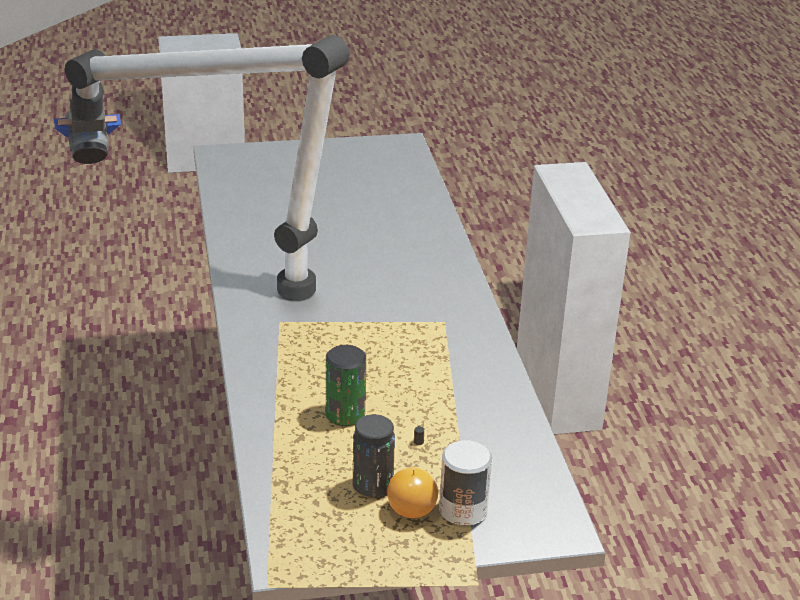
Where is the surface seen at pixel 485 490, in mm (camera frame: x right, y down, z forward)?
(126, 281, 2046)

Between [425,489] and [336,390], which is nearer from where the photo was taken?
[425,489]

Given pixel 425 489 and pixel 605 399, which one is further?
pixel 605 399

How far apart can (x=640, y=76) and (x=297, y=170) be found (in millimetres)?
3290

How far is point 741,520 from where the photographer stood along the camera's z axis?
3.313 metres

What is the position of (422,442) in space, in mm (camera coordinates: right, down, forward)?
(36, 228, 2225)

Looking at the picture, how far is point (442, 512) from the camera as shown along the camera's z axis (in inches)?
81.76

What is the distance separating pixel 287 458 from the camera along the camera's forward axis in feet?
7.179

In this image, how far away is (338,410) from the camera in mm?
2240

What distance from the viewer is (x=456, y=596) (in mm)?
3075

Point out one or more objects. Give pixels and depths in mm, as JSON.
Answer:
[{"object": "jar", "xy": [373, 455], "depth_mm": 2065}]

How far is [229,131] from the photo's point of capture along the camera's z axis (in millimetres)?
4616

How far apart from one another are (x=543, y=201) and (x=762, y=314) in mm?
969

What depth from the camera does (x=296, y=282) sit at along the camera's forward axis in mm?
2552

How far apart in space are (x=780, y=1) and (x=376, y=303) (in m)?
4.213

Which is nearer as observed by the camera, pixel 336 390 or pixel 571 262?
pixel 336 390

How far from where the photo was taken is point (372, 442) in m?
2.055

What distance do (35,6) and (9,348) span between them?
223.2 centimetres
